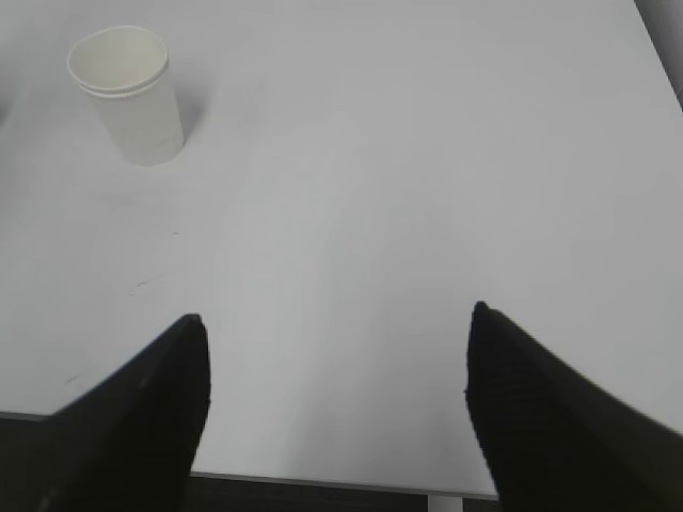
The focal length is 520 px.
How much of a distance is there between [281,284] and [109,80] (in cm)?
21.2

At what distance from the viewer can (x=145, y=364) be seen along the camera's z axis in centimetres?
9.4

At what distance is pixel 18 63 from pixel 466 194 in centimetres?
44.6

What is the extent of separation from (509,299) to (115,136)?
12.68 inches

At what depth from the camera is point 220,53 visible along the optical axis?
0.528 metres

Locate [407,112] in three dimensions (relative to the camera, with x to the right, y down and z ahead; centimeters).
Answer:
(5.8, -11.5, 48.4)

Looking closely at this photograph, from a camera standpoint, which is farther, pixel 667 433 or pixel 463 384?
pixel 463 384

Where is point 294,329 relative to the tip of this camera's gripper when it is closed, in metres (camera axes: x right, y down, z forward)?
(-0.033, 0.037, 0.235)

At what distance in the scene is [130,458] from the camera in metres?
0.080

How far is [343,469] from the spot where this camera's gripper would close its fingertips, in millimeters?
215

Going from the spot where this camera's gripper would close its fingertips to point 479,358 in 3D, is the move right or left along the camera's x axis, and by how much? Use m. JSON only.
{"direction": "right", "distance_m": 0.030}

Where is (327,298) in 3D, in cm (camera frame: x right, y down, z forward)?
(-1.2, 4.4, 37.0)

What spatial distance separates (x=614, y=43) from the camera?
0.549m

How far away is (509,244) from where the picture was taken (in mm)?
399

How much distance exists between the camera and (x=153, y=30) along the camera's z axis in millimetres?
548

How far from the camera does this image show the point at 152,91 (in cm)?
38.2

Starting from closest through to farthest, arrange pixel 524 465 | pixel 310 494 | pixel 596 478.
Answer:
pixel 596 478
pixel 524 465
pixel 310 494

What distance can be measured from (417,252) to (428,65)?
225mm

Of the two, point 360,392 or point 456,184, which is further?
point 456,184

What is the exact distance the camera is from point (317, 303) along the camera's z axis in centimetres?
36.7

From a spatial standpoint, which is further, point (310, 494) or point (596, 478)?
point (310, 494)

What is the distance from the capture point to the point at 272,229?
40.4 centimetres

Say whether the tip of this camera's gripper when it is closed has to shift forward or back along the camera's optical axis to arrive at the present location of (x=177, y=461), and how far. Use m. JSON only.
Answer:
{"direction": "back", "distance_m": 0.021}

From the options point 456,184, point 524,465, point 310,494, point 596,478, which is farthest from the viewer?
point 456,184

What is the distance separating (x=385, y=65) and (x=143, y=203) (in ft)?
0.880

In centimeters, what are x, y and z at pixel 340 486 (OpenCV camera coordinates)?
(-0.2, 14.4, 30.4)

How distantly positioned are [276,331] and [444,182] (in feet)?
0.612
